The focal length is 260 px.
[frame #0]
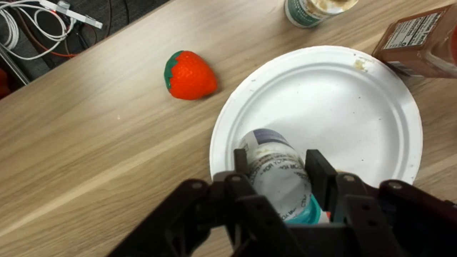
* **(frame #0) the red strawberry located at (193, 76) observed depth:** 230mm
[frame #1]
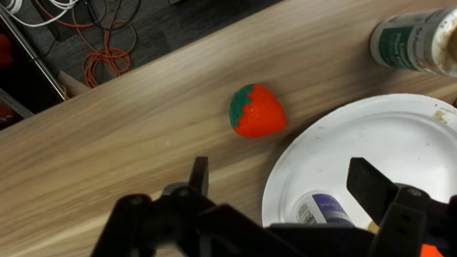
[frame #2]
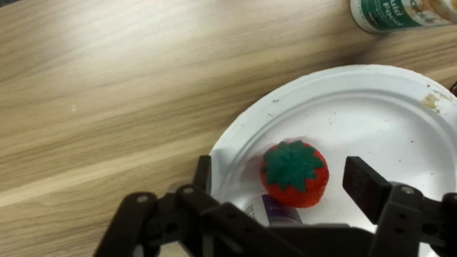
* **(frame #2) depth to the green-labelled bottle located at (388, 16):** 137mm
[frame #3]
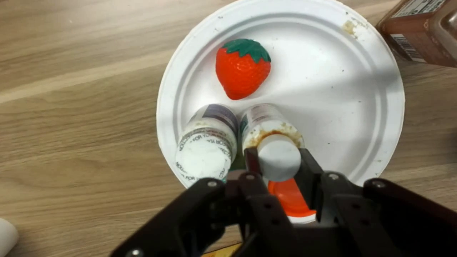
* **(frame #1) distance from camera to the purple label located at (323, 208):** 238mm
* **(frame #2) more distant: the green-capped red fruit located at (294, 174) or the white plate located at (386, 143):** the white plate
